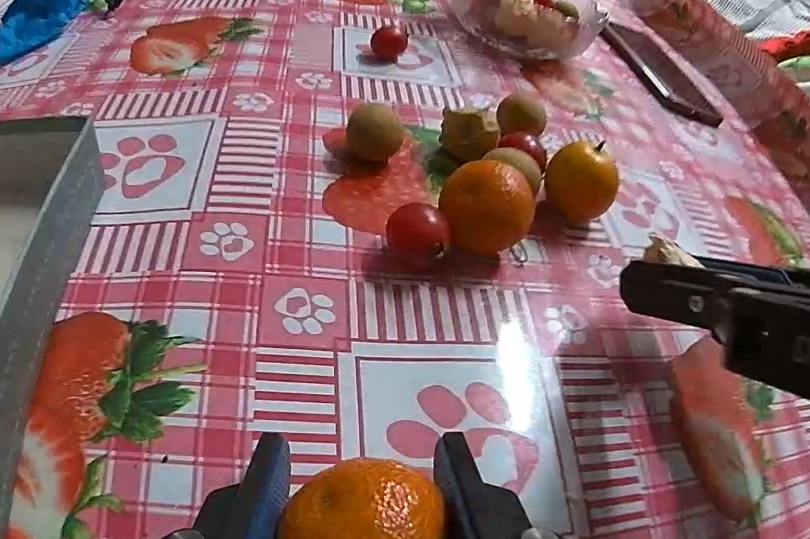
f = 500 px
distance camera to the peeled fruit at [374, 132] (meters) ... 0.19
